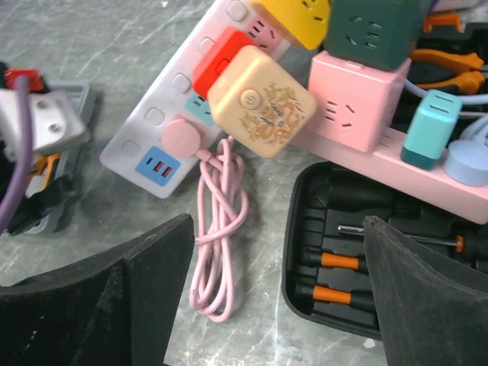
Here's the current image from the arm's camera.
Prompt: how far to the white power strip at column 134, row 156 from the fingertips
Response: 9.3 inches

